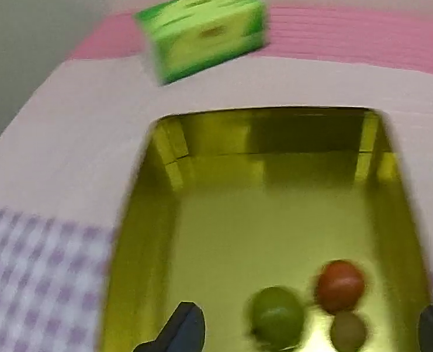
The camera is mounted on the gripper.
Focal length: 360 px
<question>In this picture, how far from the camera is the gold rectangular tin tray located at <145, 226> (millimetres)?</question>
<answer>249 mm</answer>
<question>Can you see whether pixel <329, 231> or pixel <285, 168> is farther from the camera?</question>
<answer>pixel <285, 168></answer>
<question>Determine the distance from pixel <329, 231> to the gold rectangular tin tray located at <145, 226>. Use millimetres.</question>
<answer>129 mm</answer>
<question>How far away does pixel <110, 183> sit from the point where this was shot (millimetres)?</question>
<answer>308 mm</answer>
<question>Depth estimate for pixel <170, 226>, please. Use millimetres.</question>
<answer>266 mm</answer>
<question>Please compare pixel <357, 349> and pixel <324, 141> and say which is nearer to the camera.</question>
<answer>pixel <357, 349></answer>
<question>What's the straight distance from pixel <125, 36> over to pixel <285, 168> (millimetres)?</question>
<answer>361 mm</answer>
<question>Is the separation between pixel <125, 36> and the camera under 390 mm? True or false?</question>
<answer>false</answer>
